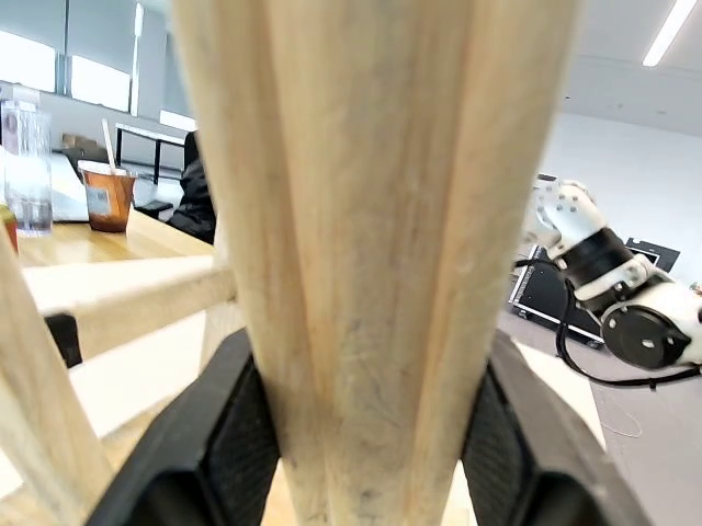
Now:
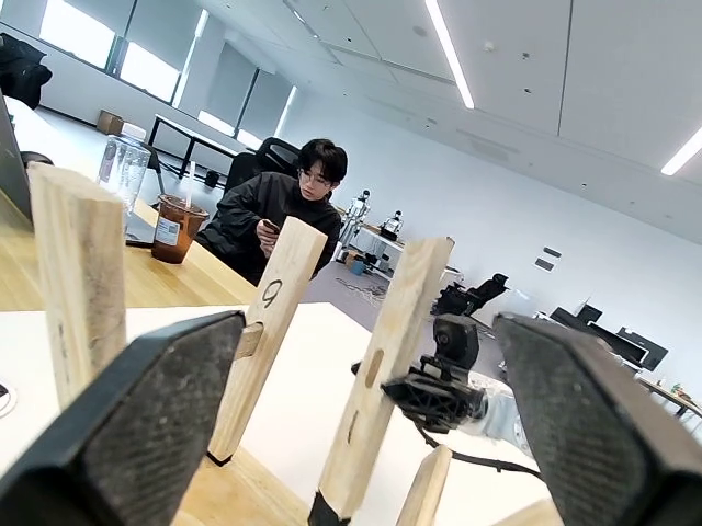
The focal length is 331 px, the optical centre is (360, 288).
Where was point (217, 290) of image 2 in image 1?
[165, 252]
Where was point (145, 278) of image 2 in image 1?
[80, 248]
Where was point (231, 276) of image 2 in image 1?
[183, 239]
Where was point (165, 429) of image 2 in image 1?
on the gripper
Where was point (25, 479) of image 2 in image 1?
on the gripper
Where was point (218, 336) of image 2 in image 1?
on the gripper
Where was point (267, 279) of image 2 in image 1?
moved
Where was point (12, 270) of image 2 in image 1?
out of view
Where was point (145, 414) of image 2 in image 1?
on the gripper
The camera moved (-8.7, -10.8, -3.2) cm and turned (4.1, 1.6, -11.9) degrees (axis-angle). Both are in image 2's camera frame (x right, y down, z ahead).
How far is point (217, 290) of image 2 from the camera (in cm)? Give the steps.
Match in image 1: (165, 252)
Lens distortion: small
Corrected for the turn = (165, 252) rotated by (-4.1, -1.6, 11.9) degrees = (164, 235)
Shift in y = 235 − 290 = -55 px
Pixels from centre = 235 − 288 = -53 px
Depth = (focal length × move down − pixels from centre × move ahead) / shift = (331 × (-10.8) − (-53) × (-3.2)) / (-55) = (-3574.8 − 169.6) / (-55) = -3744.4 / (-55) = 68.1 cm
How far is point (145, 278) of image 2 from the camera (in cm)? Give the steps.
Match in image 1: (80, 248)
Lens distortion: small
Corrected for the turn = (80, 248) rotated by (-4.1, -1.6, 11.9) degrees = (80, 213)
Shift in x = 80 − 145 = -65 px
Pixels from centre = 80 − 360 = -280 px
Depth = (focal length × move right − pixels from centre × move ahead) / shift = (331 × (-8.7) − (-280) × (-3.2)) / (-65) = (-2879.7 − 896) / (-65) = -3775.7 / (-65) = 58.1 cm
